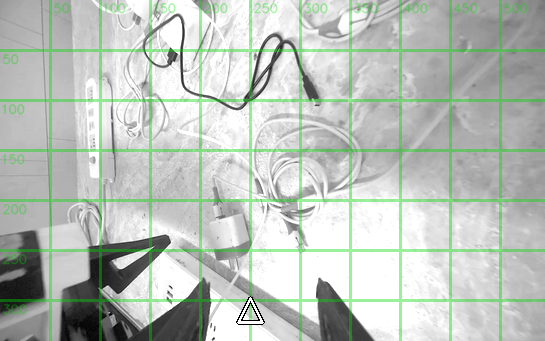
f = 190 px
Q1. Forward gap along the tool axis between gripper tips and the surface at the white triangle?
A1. Roughly 0.072 m

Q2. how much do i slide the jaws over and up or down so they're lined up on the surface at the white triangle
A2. 0.011 m to the left, then 0.130 m down

